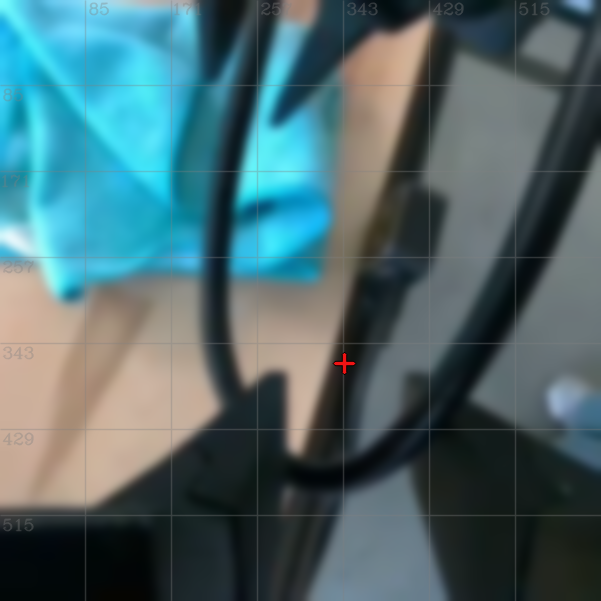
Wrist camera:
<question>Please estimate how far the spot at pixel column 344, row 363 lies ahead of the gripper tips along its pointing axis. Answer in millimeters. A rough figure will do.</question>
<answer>187 mm forward.</answer>
